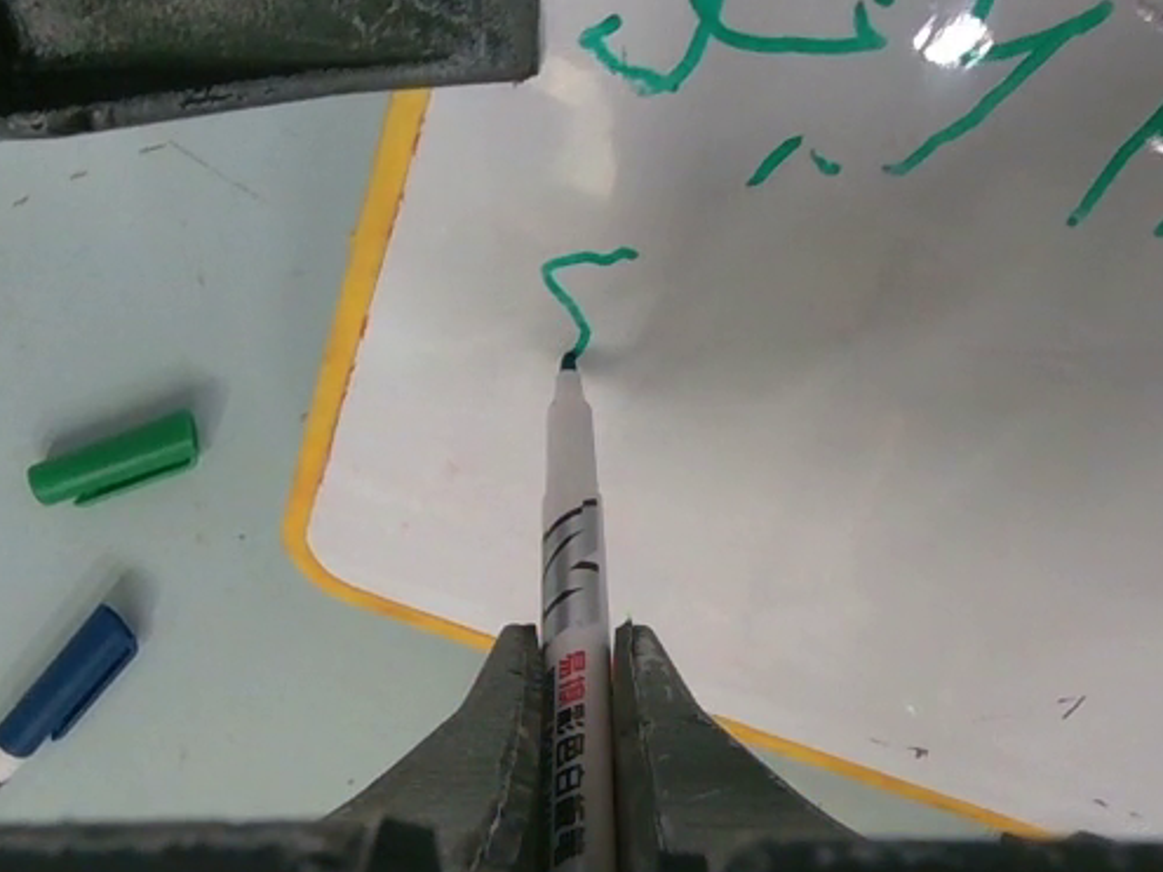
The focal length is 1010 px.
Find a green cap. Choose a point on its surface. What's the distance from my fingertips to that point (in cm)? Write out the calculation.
Where the fingertips would meet: pixel (585, 648), depth ~ 14.9 cm
Green cap: pixel (146, 454), depth ~ 25.4 cm
Forward = object depth - fingertip depth = 25.4 - 14.9 = 10.5 cm
Right of the fingertips ~ -11.1 cm
Down from the fingertips ~ -3.6 cm
Straight-line distance = sqrt(forward**2 + right**2 + down**2) = sqrt(10.5**2 + (-11.1)**2 + (-3.6)**2) = 15.7 cm
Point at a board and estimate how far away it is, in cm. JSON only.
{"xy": [1053, 257], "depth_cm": 16.1}
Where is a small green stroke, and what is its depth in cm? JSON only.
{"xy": [555, 266], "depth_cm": 17.6}
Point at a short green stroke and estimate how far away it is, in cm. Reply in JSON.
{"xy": [651, 81], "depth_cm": 15.1}
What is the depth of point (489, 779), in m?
0.088
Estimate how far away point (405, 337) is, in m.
0.191
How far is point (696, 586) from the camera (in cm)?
23.1
